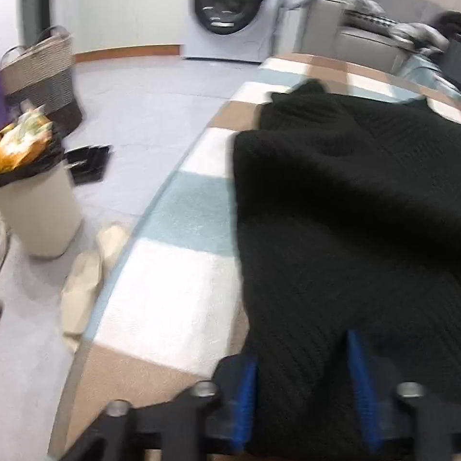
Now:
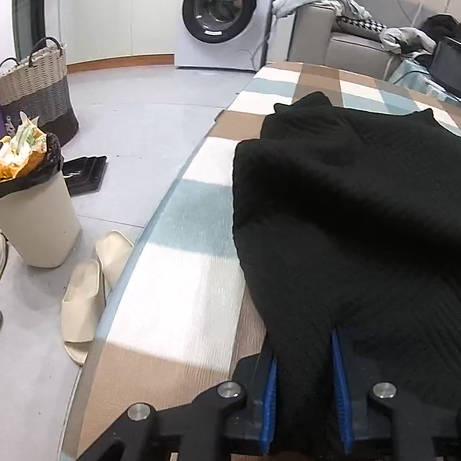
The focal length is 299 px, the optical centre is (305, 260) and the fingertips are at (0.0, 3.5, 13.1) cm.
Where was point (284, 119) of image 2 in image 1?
[282, 108]
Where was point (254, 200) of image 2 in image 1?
[251, 194]
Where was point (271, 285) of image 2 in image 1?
[268, 282]
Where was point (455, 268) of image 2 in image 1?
[459, 261]
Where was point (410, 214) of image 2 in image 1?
[411, 205]
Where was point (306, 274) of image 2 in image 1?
[308, 274]
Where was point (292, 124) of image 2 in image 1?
[292, 113]
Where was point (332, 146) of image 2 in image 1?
[335, 136]
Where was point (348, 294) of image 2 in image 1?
[352, 291]
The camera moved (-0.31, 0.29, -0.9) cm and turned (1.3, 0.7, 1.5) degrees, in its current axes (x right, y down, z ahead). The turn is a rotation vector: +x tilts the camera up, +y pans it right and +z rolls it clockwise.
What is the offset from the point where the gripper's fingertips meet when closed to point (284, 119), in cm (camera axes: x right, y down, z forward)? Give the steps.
Match in image 1: (282, 108)
Lens distortion: too large to triangulate
Depth by eye: about 23.6 cm
Right of the camera: about -1.8 cm
Down from the camera: about -12.1 cm
From the fingertips = (right, down, depth) - fingertips = (-1.8, -12.1, 23.6) - (0.0, 3.5, 13.1) = (-1.8, -15.6, 10.5) cm
Between the fingers? no
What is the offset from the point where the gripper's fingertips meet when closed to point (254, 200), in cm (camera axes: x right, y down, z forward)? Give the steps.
Match in image 1: (251, 194)
Lens distortion: small
Corrected for the turn = (251, 194) rotated by (-1.3, -0.7, -1.5) degrees = (246, 202)
Shift in x = 246 - 254 = -8 px, too small to triangulate
Depth by eye: about 18.3 cm
Right of the camera = (x - centre x) * depth / focal length = (254 - 305) * 18.3 / 299 = -3.1 cm
Down from the camera = (y - centre y) * depth / focal length = (200 - 260) * 18.3 / 299 = -3.7 cm
From the fingertips = (right, down, depth) - fingertips = (-3.1, -3.7, 18.3) - (0.0, 3.5, 13.1) = (-3.1, -7.2, 5.2) cm
Between the fingers? no
